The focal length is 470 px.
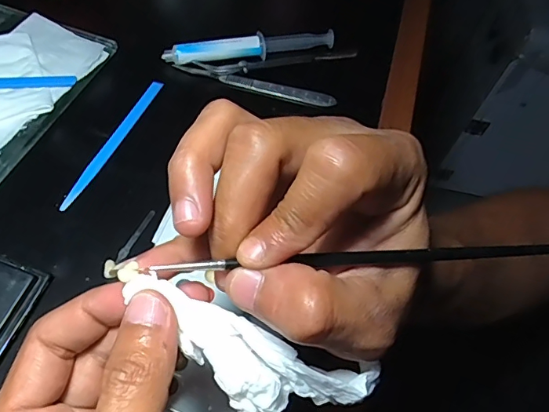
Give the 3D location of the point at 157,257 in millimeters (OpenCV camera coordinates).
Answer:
(-44, 19, 169)

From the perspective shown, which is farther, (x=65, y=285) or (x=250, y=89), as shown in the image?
(x=250, y=89)

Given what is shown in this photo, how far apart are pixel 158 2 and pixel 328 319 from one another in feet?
1.776

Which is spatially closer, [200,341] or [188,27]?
[200,341]

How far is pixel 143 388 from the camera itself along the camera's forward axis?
132 millimetres

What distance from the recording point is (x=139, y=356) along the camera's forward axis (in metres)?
0.137

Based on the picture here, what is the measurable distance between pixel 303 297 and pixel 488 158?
3.923 feet

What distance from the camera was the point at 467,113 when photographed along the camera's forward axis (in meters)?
1.302

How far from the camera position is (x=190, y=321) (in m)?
0.155

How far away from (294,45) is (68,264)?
0.261 meters

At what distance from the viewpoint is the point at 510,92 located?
1059 millimetres

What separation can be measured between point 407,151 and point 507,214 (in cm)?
19.3

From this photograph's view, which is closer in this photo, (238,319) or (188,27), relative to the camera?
(238,319)

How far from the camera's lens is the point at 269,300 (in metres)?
0.150

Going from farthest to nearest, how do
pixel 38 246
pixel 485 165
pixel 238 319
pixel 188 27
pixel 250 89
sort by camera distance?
1. pixel 485 165
2. pixel 188 27
3. pixel 250 89
4. pixel 38 246
5. pixel 238 319

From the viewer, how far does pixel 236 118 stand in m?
0.168

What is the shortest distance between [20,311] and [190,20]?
44.4 centimetres

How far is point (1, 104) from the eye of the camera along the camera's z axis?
1.075ft

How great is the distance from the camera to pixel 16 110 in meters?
0.328

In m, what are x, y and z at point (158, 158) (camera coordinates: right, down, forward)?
(-0.091, -0.037, 0.353)

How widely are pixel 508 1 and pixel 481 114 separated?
23.4cm

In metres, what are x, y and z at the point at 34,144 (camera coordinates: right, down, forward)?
(-0.184, -0.048, 0.334)

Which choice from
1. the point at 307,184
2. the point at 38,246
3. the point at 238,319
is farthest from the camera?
the point at 38,246
